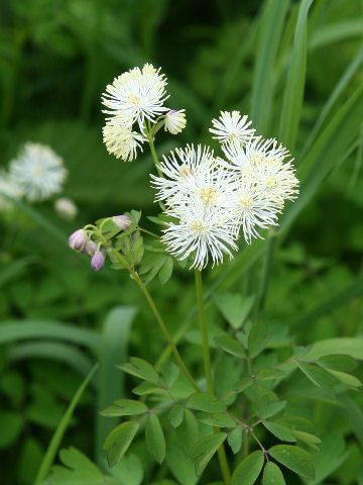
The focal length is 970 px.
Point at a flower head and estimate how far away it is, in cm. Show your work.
Location: (197, 206)
Opposite edges: (187, 146), (206, 265)
Size in pixels = √((206 - 187)² + (265 - 146)²) = 121 px
Actual size ≈ 4.3 cm
Distance = focal length · actual size / size in pixels = 970 · 4.3 / 121 = 34.5 cm
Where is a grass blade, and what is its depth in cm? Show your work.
Location: (109, 369)
Opposite edges: (99, 464), (121, 306)
Size in pixels = √((121 - 99)² + (464 - 306)²) = 160 px
Actual size ≈ 8.0 cm
Distance = focal length · actual size / size in pixels = 970 · 8.0 / 160 = 48.5 cm
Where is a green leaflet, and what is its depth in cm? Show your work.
Location: (155, 438)
Opposite edges: (151, 413), (159, 463)
Size in pixels = √((159 - 151)² + (463 - 413)²) = 51 px
Actual size ≈ 1.9 cm
Distance = focal length · actual size / size in pixels = 970 · 1.9 / 51 = 36.1 cm
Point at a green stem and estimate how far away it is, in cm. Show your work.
Location: (156, 316)
Opposite edges: (115, 250), (198, 391)
Size in pixels = √((198 - 115)² + (391 - 250)²) = 164 px
Actual size ≈ 6.0 cm
Distance = focal length · actual size / size in pixels = 970 · 6.0 / 164 = 35.5 cm
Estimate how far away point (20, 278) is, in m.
0.62
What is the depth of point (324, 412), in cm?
51.5
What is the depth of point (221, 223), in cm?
34.0
